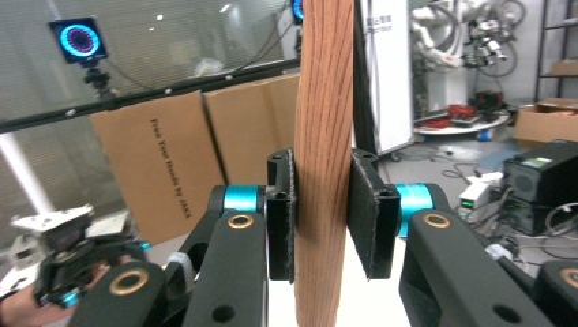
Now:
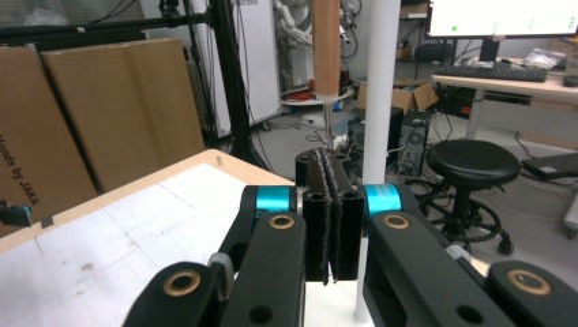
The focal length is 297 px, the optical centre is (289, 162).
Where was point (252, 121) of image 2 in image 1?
[381, 151]
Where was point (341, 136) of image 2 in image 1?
[491, 175]
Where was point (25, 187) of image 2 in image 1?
[183, 203]
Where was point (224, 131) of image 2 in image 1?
hidden
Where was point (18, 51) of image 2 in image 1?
[187, 94]
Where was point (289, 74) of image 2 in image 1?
[425, 99]
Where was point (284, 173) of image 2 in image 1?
hidden
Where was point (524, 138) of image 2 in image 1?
out of view
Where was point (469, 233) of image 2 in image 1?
out of view
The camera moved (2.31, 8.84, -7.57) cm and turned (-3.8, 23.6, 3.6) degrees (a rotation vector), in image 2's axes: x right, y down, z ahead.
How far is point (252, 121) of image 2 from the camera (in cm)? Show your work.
In image 1: (381, 151)
Lens distortion: small
With the camera's turn undone = (381, 151) rotated by (3.8, -23.6, -3.6) degrees = (254, 130)
Parallax in y = 130 − 121 = 9 px, too small to triangulate
Estimated depth ≈ 255.5 cm
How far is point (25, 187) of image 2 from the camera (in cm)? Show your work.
In image 1: (183, 203)
Lens distortion: small
With the camera's turn undone = (183, 203) rotated by (3.8, -23.6, -3.6) degrees = (15, 205)
Parallax in y = 205 − 187 = 18 px
Pixels from centre = 205 − 162 = 43 px
Depth = (focal length × move down − pixels from centre × move ahead) / parallax = (297 × 8.84 − 43 × (-7.57)) / 18 = (2625.48 − (-325.51)) / 18 = 2950.99 / 18 = 163.9 cm
